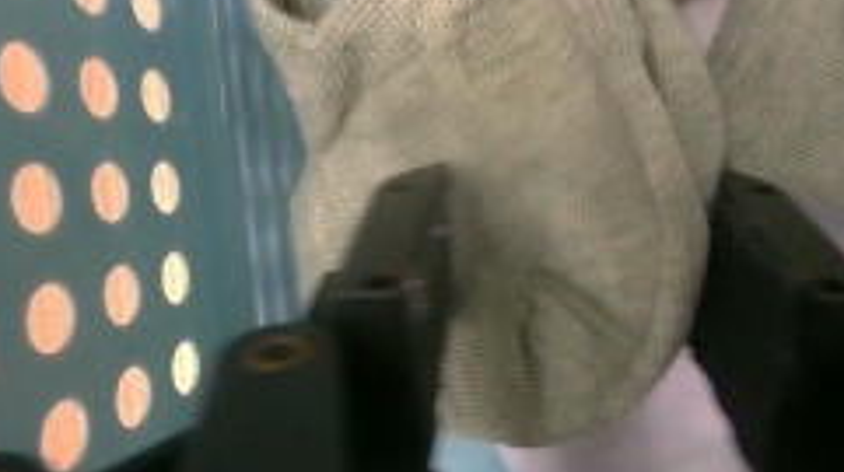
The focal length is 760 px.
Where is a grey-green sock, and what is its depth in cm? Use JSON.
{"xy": [467, 57], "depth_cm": 9.8}
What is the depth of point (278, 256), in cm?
14.4
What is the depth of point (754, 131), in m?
0.099
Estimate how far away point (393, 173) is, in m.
0.094
